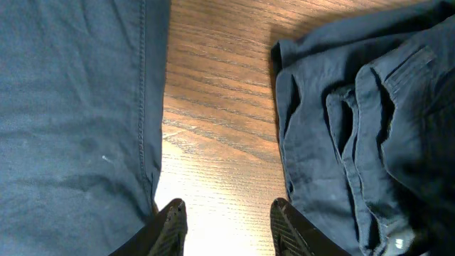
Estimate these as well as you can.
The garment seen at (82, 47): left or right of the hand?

Left

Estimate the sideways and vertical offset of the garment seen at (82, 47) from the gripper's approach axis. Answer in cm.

9.6 centimetres to the left, 5.4 centimetres up

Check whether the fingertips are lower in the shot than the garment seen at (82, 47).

Yes

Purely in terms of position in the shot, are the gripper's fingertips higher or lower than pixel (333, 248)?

Higher

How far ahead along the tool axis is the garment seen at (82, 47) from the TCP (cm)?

8.7 centimetres

